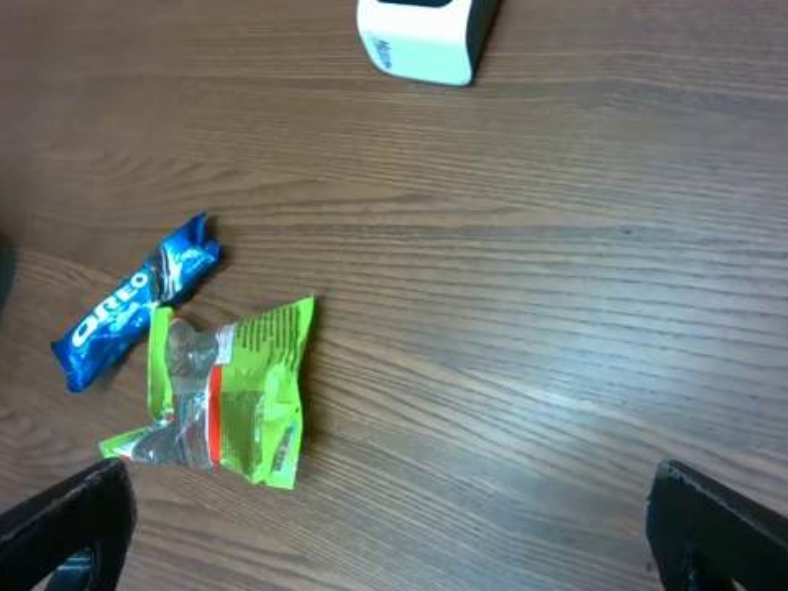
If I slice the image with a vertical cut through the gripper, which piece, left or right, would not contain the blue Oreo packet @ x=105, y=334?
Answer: right
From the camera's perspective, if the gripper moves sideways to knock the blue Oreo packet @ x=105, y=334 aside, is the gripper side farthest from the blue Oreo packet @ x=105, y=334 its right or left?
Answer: right
